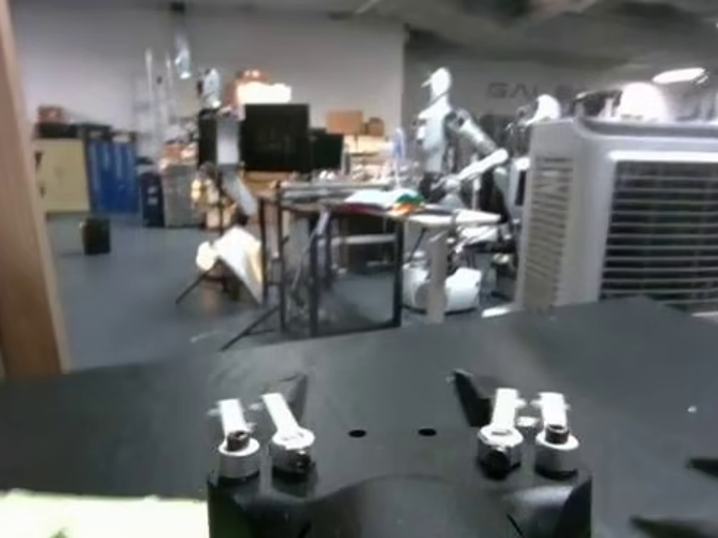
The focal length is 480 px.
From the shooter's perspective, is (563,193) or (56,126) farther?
(56,126)

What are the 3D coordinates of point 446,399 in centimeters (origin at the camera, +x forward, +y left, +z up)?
(52.0, -9.5, -14.2)

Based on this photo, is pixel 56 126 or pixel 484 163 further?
pixel 56 126

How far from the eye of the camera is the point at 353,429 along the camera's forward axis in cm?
46.6

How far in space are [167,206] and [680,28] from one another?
7.62 metres

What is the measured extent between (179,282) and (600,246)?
323.7 cm

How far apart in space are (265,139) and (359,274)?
1986 mm

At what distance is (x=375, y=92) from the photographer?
7.66m

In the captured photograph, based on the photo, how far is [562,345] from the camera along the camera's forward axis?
2.178ft

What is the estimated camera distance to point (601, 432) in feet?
1.52

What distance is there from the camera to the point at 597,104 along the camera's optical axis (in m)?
2.59

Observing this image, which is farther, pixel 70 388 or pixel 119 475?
pixel 70 388

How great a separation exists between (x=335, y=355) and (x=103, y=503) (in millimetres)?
333

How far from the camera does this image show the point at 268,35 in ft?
23.49

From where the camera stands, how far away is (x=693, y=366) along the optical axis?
603 millimetres

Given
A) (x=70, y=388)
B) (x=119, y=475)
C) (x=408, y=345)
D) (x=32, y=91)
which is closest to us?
(x=119, y=475)

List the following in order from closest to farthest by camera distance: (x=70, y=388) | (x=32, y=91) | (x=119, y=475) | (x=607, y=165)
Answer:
(x=119, y=475)
(x=70, y=388)
(x=607, y=165)
(x=32, y=91)

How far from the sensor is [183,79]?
705.6 cm

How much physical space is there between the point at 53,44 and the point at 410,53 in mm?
5045

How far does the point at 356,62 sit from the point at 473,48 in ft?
5.87

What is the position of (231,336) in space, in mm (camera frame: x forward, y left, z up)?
(2739, 724, -387)

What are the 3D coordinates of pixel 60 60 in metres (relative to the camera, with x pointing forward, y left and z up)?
(6.686, 4.165, 2.904)

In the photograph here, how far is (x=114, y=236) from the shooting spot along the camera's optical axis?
5.56 metres
